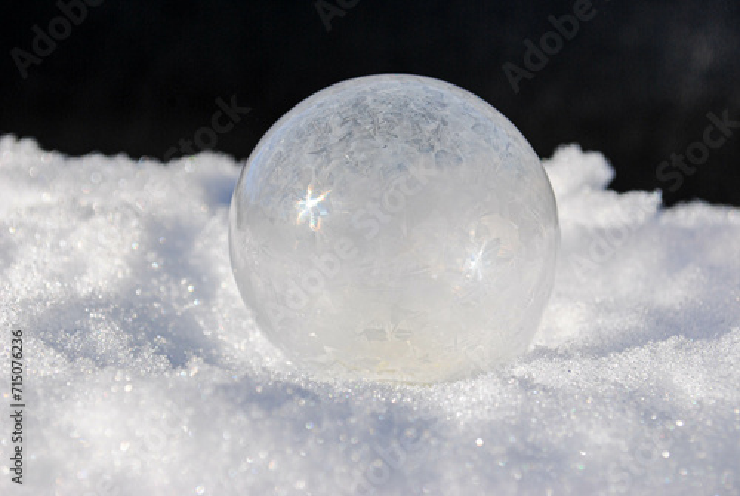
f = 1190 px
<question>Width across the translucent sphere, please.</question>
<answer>About 5.9 cm.</answer>
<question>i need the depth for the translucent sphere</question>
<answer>About 20.9 cm.</answer>
